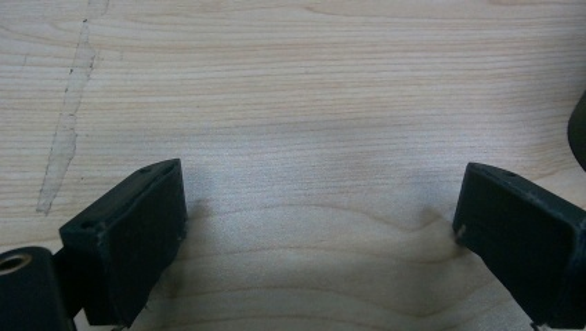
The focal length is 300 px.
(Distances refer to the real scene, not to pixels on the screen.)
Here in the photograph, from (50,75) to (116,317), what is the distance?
0.13 metres

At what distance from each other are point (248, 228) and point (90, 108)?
0.295 ft

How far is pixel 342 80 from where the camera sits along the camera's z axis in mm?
143

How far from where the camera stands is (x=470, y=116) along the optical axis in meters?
0.14

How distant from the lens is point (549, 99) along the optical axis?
0.474 ft

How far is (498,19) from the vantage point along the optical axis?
159 millimetres

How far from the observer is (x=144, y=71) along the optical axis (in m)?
0.14

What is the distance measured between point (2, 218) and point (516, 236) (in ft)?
0.58

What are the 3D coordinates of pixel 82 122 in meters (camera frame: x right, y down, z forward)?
(-0.094, -0.019, 0.132)

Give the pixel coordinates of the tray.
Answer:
[579,130]

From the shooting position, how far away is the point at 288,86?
0.462 ft

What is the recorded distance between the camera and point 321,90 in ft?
0.46

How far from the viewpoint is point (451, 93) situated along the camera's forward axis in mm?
143

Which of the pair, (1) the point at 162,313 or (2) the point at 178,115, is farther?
(2) the point at 178,115

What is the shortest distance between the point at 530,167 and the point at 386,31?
0.09m

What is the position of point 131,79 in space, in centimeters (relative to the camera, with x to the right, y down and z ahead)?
(-7.5, -4.0, 13.9)

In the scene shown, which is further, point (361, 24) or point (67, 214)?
point (361, 24)

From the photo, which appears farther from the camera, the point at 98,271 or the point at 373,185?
the point at 373,185
